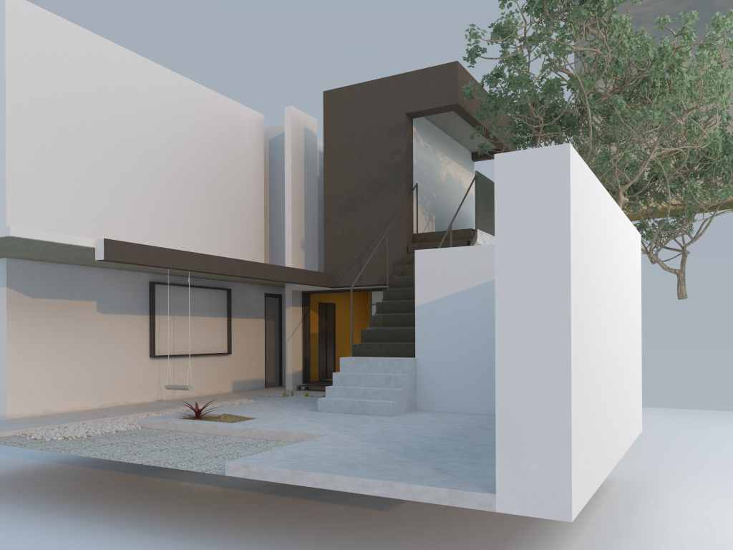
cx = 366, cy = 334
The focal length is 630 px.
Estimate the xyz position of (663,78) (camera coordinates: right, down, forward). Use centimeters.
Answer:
(429, -370, 912)

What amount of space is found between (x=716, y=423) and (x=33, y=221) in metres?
12.8

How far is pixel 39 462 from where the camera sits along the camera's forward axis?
29.9 ft

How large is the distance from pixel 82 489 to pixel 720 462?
8.42 metres

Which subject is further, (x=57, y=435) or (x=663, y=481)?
(x=663, y=481)

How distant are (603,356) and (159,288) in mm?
8023

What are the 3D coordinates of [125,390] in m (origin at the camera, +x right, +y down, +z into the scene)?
(-3.91, 0.91, 10.25)

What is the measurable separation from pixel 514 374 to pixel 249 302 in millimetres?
9537

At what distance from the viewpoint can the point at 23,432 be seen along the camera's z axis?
7540mm

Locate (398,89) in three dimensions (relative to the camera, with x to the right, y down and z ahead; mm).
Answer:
(573, -4400, 11359)

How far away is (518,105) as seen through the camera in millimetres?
9055

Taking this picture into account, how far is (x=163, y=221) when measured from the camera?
11.0 meters

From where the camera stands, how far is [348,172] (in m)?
11.9

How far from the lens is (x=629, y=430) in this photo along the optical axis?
257 inches

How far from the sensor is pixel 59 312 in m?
9.22

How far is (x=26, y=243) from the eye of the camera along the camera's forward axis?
7.27m

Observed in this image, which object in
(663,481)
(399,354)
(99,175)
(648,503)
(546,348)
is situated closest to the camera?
(546,348)

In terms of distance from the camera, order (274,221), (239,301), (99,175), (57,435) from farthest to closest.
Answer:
(274,221), (239,301), (99,175), (57,435)

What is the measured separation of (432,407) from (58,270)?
5.77 m

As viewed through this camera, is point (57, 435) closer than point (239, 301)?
Yes

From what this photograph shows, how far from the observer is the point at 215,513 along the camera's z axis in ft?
21.2

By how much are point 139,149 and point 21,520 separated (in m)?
6.54

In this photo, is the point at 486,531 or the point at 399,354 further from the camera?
the point at 399,354
